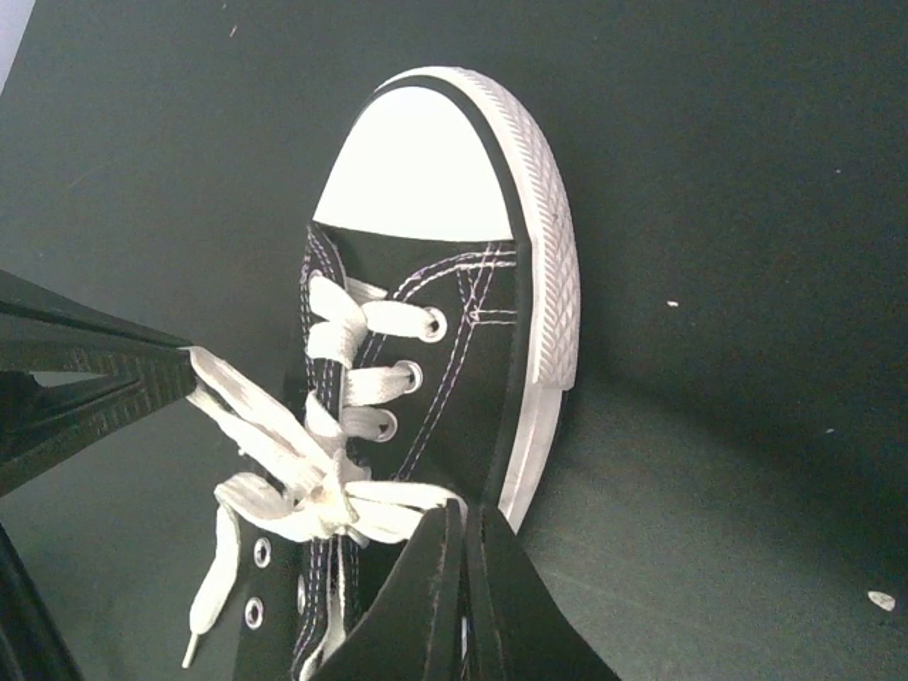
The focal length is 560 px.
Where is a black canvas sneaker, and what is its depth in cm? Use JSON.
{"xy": [433, 365], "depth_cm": 15.0}
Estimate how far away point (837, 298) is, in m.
0.130
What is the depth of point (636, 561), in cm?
14.4
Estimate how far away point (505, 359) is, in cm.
14.2
